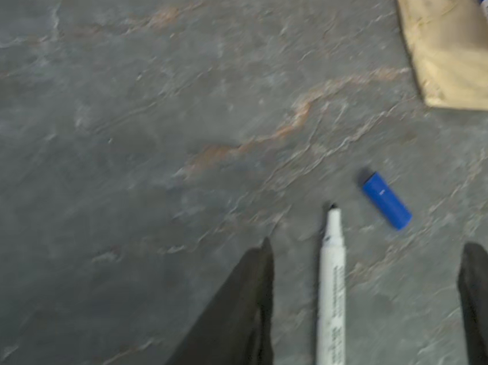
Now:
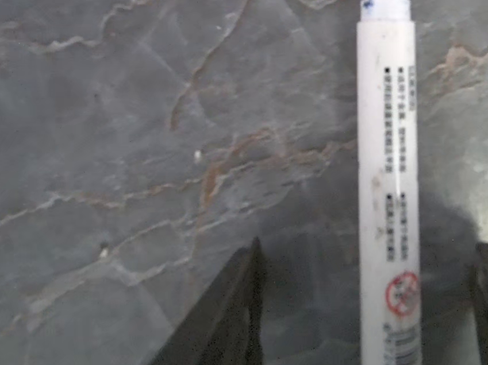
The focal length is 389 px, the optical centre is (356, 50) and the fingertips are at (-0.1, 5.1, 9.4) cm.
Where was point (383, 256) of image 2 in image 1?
[330, 361]
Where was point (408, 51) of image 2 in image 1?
[343, 261]
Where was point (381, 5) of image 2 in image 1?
[332, 239]
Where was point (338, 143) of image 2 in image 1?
[306, 310]
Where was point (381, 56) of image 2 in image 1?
[332, 262]
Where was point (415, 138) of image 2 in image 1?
[345, 302]
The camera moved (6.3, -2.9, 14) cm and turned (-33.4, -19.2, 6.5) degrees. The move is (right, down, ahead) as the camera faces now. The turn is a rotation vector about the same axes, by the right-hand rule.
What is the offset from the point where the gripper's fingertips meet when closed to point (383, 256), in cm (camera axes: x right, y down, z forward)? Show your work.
Match in image 1: (330, 361)
Lens distortion: small, but non-square pixels can throw off triangulation
Depth ≈ 8.7 cm
Right of the camera ≈ 0.6 cm
Down from the camera ≈ 4.3 cm
Offset = (right, down, depth) − fingertips = (0.6, 4.3, 8.7) − (-0.1, 5.1, 9.4) = (0.7, -0.8, -0.7) cm
Between the fingers? maybe
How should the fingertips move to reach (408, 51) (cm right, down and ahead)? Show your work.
Match in image 1: (343, 261)
Lens distortion: small
Without the rotation = (343, 261) rotated by (33.4, 19.2, -6.5) degrees = (484, 12)
Parallax in x = 484 − 408 = 76 px
Pixels from centre = 484 − 356 = 128 px
Depth = (focal length × move right − pixels from centre × move ahead) / parallax = (389 × 6.3 − 128 × 14) / 76 = (2450.7 − 1792) / 76 = 658.7 / 76 = 8.7 cm
Right of the camera = (x − centre x) × depth / focal length = (408 − 356) × 8.7 / 389 = 1.2 cm
Down from the camera = (y − centre y) × depth / focal length = (51 − 50) × 8.7 / 389 = 0.0 cm
Offset = (right, down, depth) − fingertips = (1.2, 0.0, 8.7) − (-0.1, 5.1, 9.4) = (1.3, -5.1, -0.7) cm
Between the fingers? no
